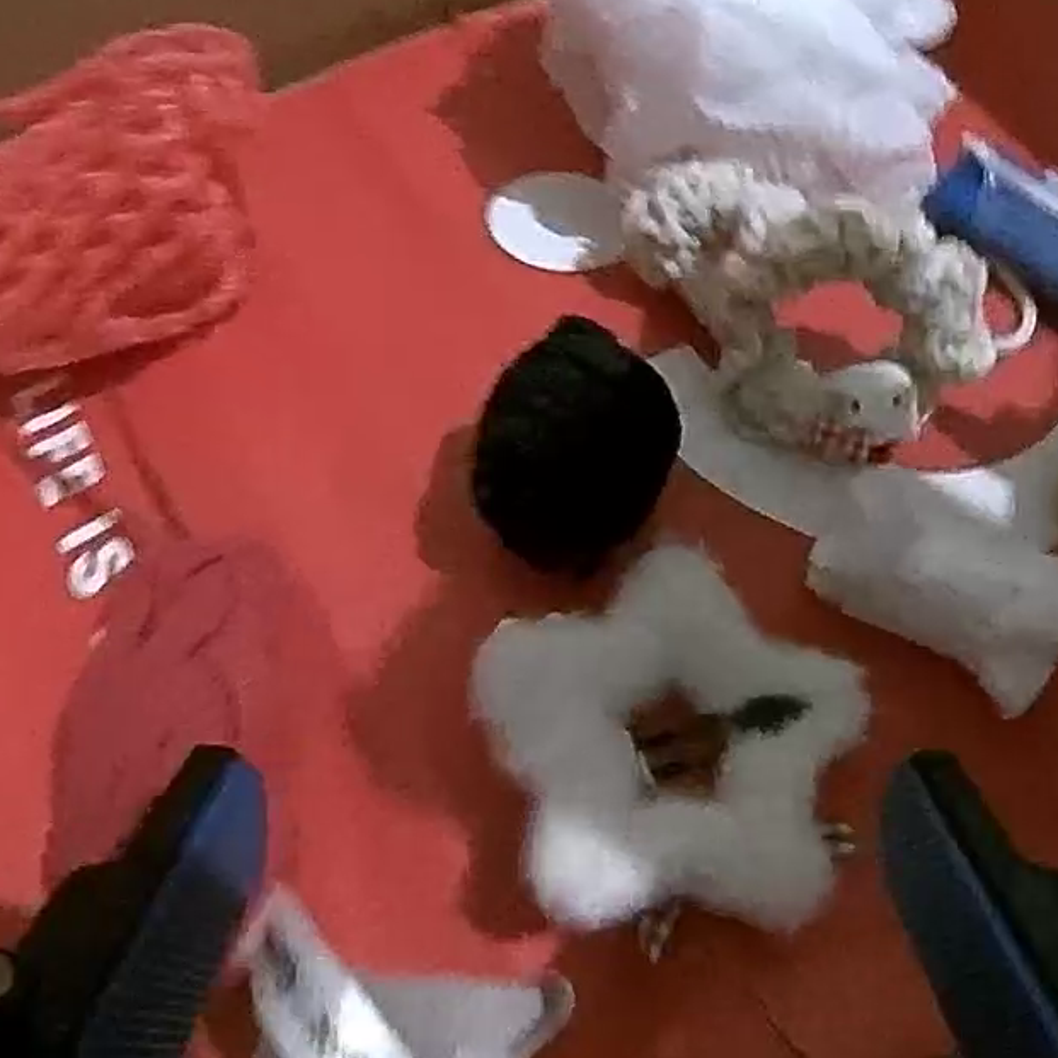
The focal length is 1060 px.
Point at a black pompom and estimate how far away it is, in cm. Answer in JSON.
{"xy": [580, 425], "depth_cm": 16.3}
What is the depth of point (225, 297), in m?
0.201
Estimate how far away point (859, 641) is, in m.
0.179
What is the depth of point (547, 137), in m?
0.237
